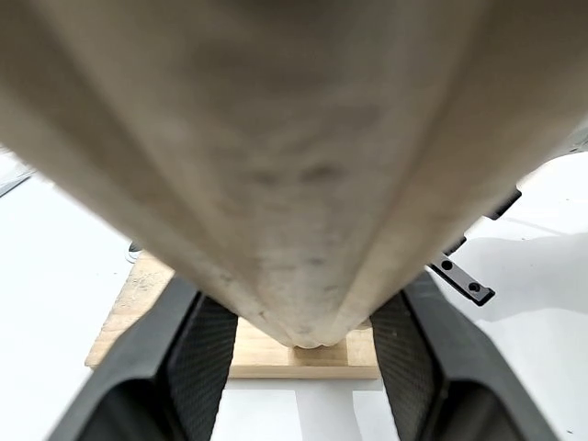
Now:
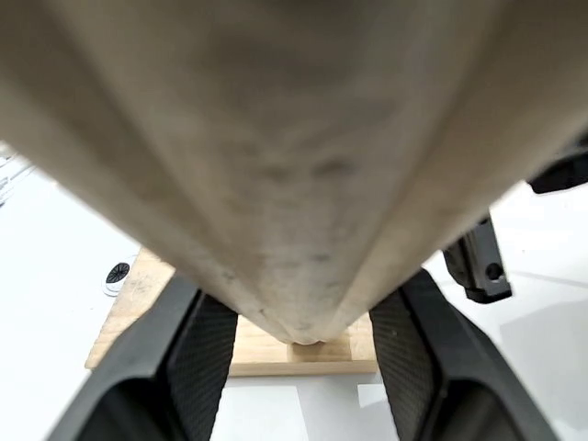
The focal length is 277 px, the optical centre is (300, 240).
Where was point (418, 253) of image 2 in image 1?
on the gripper
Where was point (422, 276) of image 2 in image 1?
on the gripper
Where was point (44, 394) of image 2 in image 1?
[59, 349]
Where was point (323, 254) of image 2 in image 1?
moved
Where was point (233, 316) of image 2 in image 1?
on the gripper
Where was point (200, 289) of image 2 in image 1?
on the gripper
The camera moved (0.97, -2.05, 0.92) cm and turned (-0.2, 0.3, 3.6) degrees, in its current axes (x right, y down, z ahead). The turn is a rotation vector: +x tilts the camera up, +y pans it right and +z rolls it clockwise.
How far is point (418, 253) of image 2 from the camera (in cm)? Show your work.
Same point in image 1: it moves with the camera, so can't triangulate
Depth by eye: about 5.5 cm
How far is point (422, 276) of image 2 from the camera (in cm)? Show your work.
Same point in image 1: it moves with the camera, so can't triangulate
Depth by eye: about 7.1 cm
